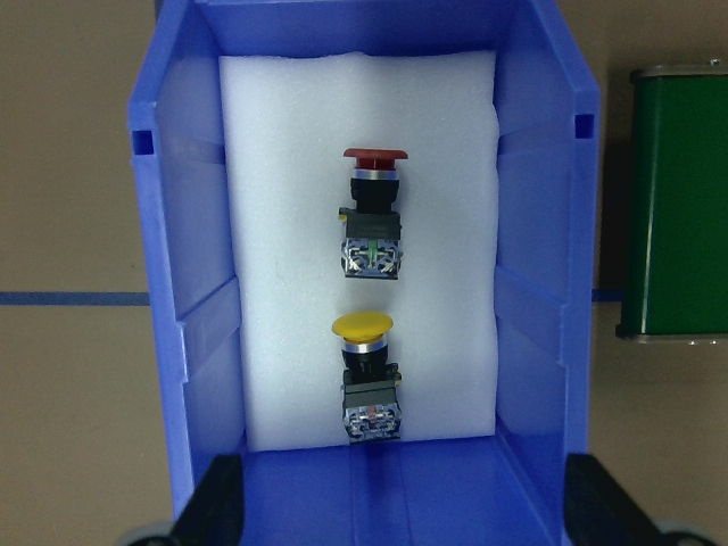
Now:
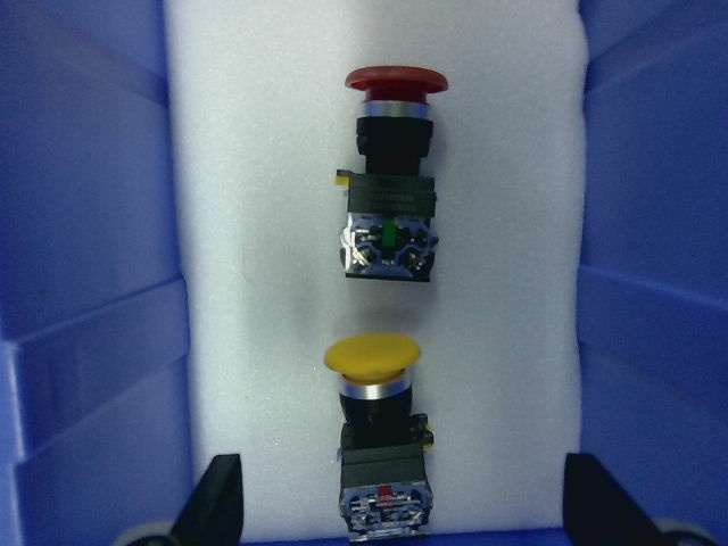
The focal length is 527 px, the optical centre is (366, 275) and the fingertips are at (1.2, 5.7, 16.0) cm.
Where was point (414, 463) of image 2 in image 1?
[389, 392]
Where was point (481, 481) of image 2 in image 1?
[434, 405]
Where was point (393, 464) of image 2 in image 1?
[376, 393]
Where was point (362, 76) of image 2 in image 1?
[353, 154]
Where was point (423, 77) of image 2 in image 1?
[392, 157]
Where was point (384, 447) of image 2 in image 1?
[371, 382]
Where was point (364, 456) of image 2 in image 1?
[358, 388]
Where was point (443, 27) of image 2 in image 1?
[405, 113]
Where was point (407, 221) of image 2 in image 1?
[383, 242]
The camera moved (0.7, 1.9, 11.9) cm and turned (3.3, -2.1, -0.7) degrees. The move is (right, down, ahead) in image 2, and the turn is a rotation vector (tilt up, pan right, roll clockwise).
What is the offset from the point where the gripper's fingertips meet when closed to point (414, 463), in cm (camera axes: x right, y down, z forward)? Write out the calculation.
In image 1: (389, 392)
Lens distortion: small
Without the rotation = (389, 392) rotated by (-3.3, 2.1, 0.7) degrees = (407, 425)
Parallax in y = 425 - 463 = -38 px
Pixels from centre = 425 - 275 = 150 px
Depth = (focal length * move down - pixels from centre * move ahead) / parallax = (527 * 1.9 - 150 * 11.9) / (-38) = (1001.3 - 1785) / (-38) = -783.7 / (-38) = 20.6 cm
Right of the camera = (x - centre x) * depth / focal length = (414 - 366) * 20.6 / 527 = 1.9 cm
Down from the camera = (y - centre y) * depth / focal length = (463 - 275) * 20.6 / 527 = 7.3 cm
From the fingertips = (right, down, depth) - fingertips = (1.9, 7.3, 20.6) - (1.2, 5.7, 16.0) = (0.7, 1.6, 4.6) cm
Would the fingertips close on that exact spot? no
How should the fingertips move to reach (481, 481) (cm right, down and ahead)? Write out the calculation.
In image 1: (434, 405)
Lens distortion: small
Without the rotation = (434, 405) rotated by (-3.3, 2.1, 0.7) degrees = (453, 439)
Parallax in y = 439 - 481 = -42 px
Pixels from centre = 439 - 275 = 164 px
Depth = (focal length * move down - pixels from centre * move ahead) / parallax = (527 * 1.9 - 164 * 11.9) / (-42) = (1001.3 - 1951.6) / (-42) = -950.3 / (-42) = 22.6 cm
Right of the camera = (x - centre x) * depth / focal length = (481 - 366) * 22.6 / 527 = 4.9 cm
Down from the camera = (y - centre y) * depth / focal length = (481 - 275) * 22.6 / 527 = 8.8 cm
From the fingertips = (right, down, depth) - fingertips = (4.9, 8.8, 22.6) - (1.2, 5.7, 16.0) = (3.7, 3.1, 6.6) cm
Would the fingertips close on that exact spot? no
